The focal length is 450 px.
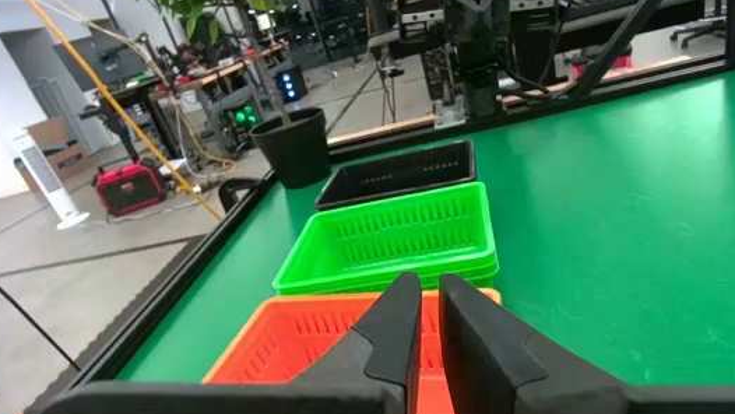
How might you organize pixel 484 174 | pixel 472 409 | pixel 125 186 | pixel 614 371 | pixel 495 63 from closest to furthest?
1. pixel 472 409
2. pixel 614 371
3. pixel 484 174
4. pixel 495 63
5. pixel 125 186

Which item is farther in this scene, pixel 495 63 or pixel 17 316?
pixel 17 316

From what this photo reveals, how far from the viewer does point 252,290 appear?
0.458m

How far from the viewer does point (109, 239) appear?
3.198 meters

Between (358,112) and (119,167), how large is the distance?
1.942 metres

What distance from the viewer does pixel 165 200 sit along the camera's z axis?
143.34 inches

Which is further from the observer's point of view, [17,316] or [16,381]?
[17,316]

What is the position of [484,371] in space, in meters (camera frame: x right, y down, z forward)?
(0.018, 0.025, 0.068)

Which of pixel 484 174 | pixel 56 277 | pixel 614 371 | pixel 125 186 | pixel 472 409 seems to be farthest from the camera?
pixel 125 186

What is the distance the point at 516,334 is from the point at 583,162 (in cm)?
49.1

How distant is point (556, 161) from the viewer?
0.528 metres

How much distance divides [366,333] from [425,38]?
1.762 feet

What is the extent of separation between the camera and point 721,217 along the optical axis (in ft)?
1.130

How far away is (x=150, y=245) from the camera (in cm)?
289.5

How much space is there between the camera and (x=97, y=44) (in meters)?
3.515

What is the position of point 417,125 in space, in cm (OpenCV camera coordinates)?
(8.4, -13.7, 76.4)

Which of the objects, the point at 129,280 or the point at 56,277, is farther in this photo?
the point at 56,277

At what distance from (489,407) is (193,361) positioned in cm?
36.9

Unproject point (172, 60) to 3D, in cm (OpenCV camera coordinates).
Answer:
(-151.4, -113.4, 360.2)

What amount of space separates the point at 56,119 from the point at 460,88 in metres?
4.633

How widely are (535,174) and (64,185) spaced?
4.637 metres

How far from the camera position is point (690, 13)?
93.4 centimetres

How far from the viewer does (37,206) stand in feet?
14.306
